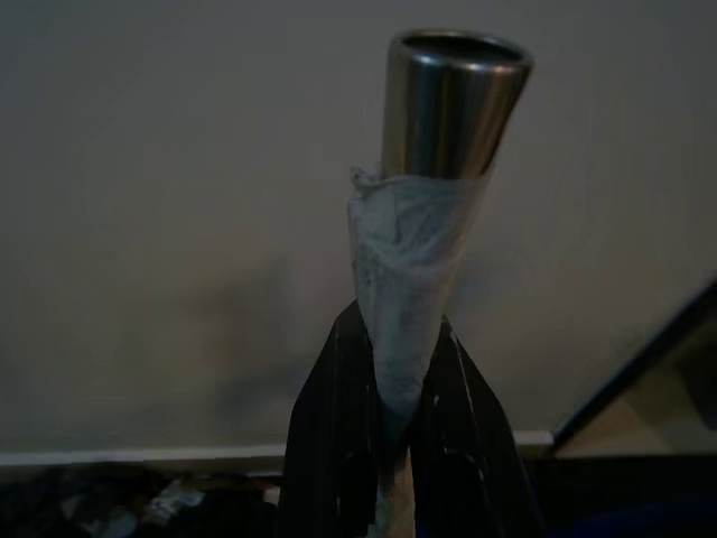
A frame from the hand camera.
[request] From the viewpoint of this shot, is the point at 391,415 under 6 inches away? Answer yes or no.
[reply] yes
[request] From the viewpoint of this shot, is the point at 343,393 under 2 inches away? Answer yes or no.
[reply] no
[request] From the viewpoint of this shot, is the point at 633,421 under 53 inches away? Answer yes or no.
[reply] yes
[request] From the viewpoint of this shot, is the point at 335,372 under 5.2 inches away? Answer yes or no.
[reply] yes
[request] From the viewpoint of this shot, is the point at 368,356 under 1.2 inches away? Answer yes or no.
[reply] no
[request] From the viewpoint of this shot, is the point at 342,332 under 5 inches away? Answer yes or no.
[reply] yes
